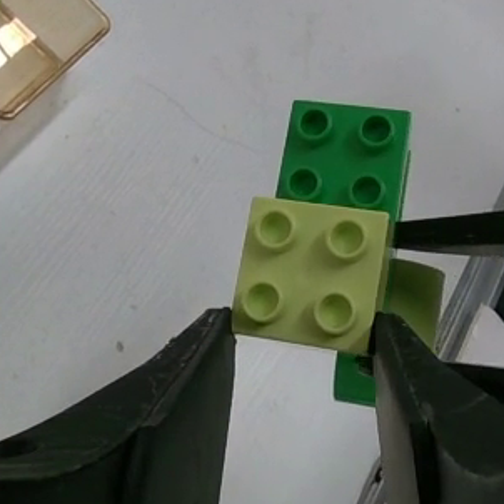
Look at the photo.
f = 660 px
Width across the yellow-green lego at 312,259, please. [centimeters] Around 3.2 cm.
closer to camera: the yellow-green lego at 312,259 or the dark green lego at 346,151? The yellow-green lego.
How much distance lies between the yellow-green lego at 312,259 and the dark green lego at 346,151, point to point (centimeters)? Around 3.6 cm.
